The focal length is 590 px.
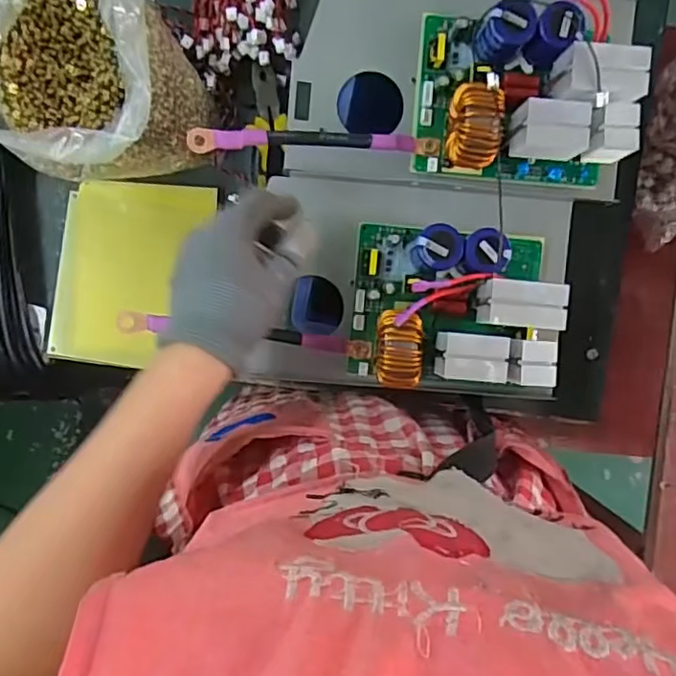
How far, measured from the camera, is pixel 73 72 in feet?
1.56

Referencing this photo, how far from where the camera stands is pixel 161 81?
46.3cm

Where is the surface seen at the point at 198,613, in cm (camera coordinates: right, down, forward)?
(-4.4, 8.6, 18.6)

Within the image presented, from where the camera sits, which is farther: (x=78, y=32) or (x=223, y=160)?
(x=223, y=160)

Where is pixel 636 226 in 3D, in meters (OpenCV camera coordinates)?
(0.483, -0.180, 0.961)

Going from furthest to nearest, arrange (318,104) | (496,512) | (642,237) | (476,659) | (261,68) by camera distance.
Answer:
(642,237)
(261,68)
(318,104)
(496,512)
(476,659)

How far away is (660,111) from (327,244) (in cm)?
70.7

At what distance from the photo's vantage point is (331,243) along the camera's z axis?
49.3 centimetres

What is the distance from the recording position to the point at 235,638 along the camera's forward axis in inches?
7.07

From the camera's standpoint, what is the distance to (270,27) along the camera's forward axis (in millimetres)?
526

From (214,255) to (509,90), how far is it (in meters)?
0.26

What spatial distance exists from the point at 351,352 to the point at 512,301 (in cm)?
13.3

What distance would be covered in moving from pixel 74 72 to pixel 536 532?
472 mm

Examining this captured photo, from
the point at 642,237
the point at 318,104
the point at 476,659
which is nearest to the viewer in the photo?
the point at 476,659

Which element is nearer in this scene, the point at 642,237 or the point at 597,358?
the point at 597,358

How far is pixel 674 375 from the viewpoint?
0.53 meters

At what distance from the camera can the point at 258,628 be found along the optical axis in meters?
0.18

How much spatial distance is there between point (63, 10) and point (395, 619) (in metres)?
0.50

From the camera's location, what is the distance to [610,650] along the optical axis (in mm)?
194

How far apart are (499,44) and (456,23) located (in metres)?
0.04

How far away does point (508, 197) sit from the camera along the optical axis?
49.8cm

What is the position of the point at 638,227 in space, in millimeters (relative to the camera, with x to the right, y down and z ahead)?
(485, -179, 960)

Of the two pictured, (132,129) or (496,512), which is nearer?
(496,512)
